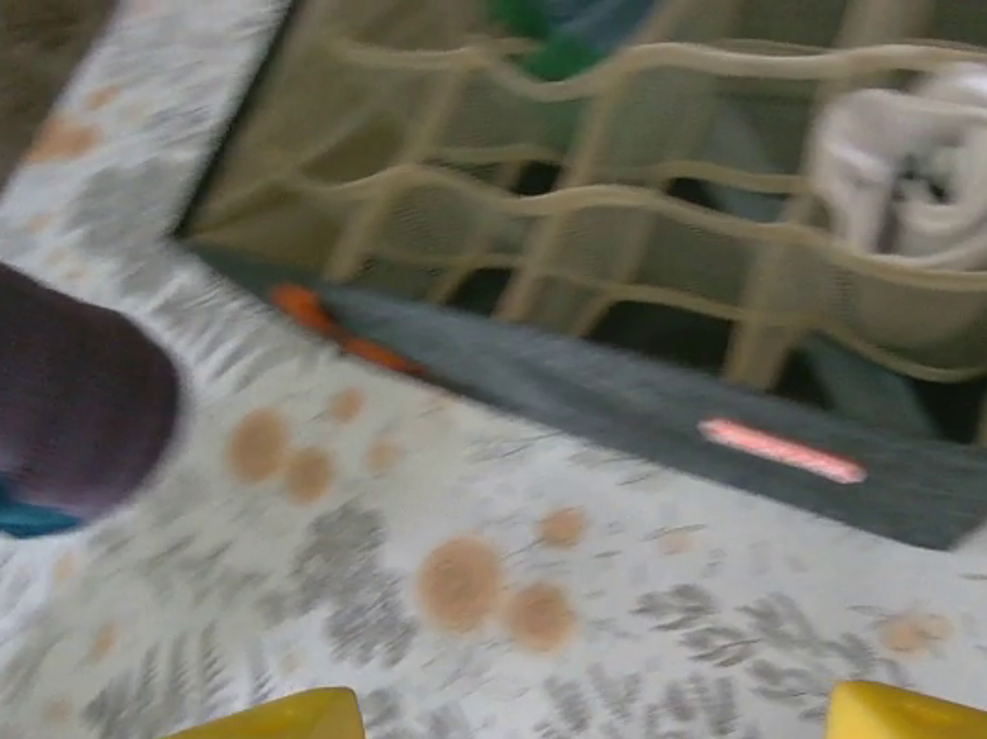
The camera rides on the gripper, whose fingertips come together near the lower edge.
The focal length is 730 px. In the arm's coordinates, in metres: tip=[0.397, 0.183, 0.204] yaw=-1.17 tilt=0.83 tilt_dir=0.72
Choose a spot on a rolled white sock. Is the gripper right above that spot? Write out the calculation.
Rolled white sock: pixel (941, 158)
Going straight down, the gripper lands at: (762, 703)
Error right in the image ≈ 0.076 m
Error up in the image ≈ 0.149 m
Image right, in the arm's axes = (cos(yaw), sin(yaw)) = (cos(-1.17), sin(-1.17)) = (0.390, -0.921)
Image up, in the arm's axes = (-sin(yaw), cos(yaw)) = (0.921, 0.390)
Move = error right * image right + error up * image up = 0.076 * (0.390, -0.921) + 0.149 * (0.921, 0.390) = (0.167, -0.012) m
New position = tip + move = (0.397, 0.183) + (0.167, -0.012) = (0.564, 0.171) m
Length of the move = sqrt(0.167^2 + (-0.012)^2) = 0.167 m
Lined up (within 0.02 m)? 0.167 >= 0.02, so no
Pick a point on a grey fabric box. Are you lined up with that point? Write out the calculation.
Grey fabric box: pixel (599, 399)
Going straight down, the gripper lands at: (762, 703)
Error right in the image ≈ -0.037 m
Error up in the image ≈ 0.098 m
Image right, in the arm's axes = (cos(yaw), sin(yaw)) = (cos(-1.17), sin(-1.17)) = (0.390, -0.921)
Image up, in the arm's axes = (-sin(yaw), cos(yaw)) = (0.921, 0.390)
Move = error right * image right + error up * image up = -0.037 * (0.390, -0.921) + 0.098 * (0.921, 0.390) = (0.076, 0.072) m
New position = tip + move = (0.397, 0.183) + (0.076, 0.072) = (0.473, 0.255) m
Length of the move = sqrt(0.076^2 + 0.072^2) = 0.105 m
Lined up (within 0.02 m)? 0.105 >= 0.02, so no
